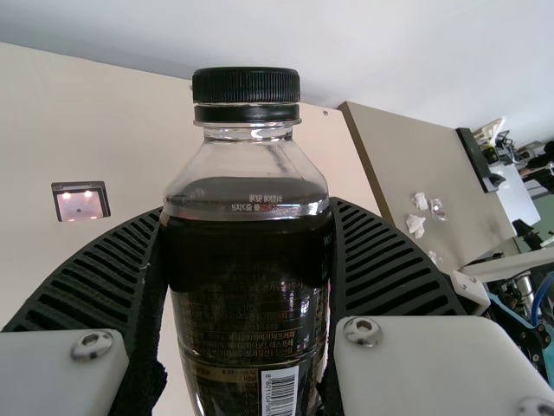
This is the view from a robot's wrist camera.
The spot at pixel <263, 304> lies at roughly 104 millimetres from the camera.
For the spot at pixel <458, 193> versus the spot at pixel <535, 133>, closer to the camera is the spot at pixel <458, 193>.
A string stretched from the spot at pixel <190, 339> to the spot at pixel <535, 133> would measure 1845 millimetres.
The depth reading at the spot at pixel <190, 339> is 114 millimetres.
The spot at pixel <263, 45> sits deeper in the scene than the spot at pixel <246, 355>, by 521 millimetres.
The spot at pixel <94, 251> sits 97 millimetres from the camera.
